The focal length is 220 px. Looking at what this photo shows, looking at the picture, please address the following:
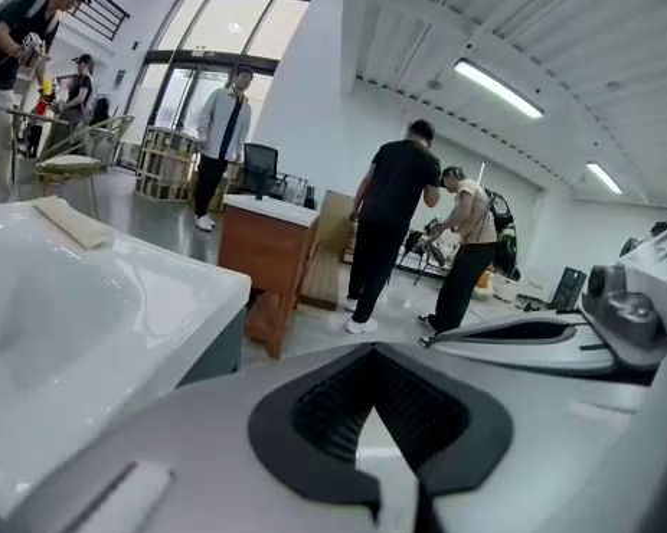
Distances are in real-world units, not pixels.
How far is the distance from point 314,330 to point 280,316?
0.51 metres

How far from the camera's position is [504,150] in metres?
3.03

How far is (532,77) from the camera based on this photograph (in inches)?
43.67

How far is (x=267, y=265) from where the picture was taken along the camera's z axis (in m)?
0.99

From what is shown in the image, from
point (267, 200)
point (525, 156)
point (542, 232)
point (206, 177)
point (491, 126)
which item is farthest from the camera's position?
point (542, 232)

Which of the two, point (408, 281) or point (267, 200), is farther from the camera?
point (408, 281)

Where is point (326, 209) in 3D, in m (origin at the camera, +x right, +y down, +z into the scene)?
(-0.129, -0.910, 3.431)

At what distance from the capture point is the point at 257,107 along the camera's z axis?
3208mm

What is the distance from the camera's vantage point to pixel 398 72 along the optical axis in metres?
2.27

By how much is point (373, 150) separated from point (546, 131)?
2875mm

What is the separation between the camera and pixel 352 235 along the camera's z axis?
3.42 meters

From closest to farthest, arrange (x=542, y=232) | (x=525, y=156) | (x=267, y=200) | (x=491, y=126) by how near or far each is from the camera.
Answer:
(x=267, y=200) → (x=491, y=126) → (x=525, y=156) → (x=542, y=232)

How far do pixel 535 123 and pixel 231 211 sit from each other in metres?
4.00

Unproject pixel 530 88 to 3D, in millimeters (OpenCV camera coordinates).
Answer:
(2259, -2059, 1394)

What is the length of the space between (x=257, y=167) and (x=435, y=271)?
3.35 metres

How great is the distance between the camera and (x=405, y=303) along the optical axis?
7.749ft

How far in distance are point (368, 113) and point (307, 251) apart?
303.4 cm

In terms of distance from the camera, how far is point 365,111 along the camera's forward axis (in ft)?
9.72

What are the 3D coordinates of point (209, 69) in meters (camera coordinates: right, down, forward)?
(-2.511, -3.537, 2.924)

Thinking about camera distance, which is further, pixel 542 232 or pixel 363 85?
pixel 542 232

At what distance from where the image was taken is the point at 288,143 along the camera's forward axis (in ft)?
10.28

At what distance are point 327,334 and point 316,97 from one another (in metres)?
3.45
